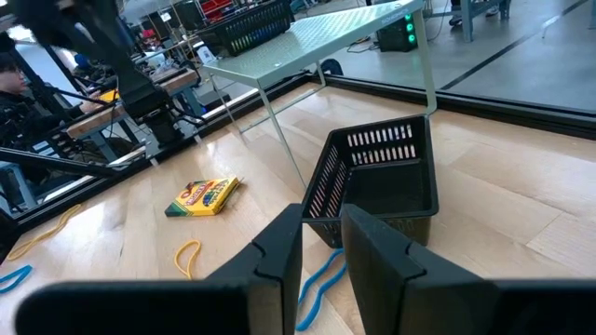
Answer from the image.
left/right distance from the fingertips to the black basket at (377, 177)
[centimetres] Use a full sentence. The arm's lateral step to align the jaws with the black basket at (377, 177) is 8.2 centimeters right.
Need the left-right offset of the yellow-green crayon box at (203, 196) wrt the fingertips. [centimetres] Use a full sentence. Centering the tool tip on the yellow-green crayon box at (203, 196) calls for a sideways translation of 14.8 centimeters left.
what's the forward distance to the yellow-green crayon box at (203, 196) from the fingertips along the gripper's axis
[centimetres] Use a full sentence. Only counting the approach direction, the yellow-green crayon box at (203, 196) is forward of the fingertip plane by 30.3 centimeters.
how far in front of the tool tip is the black basket at (377, 177), along the approach
[centimetres] Use a full sentence. The gripper's remaining advance to be level with the black basket at (377, 177) is 22.8 centimeters.
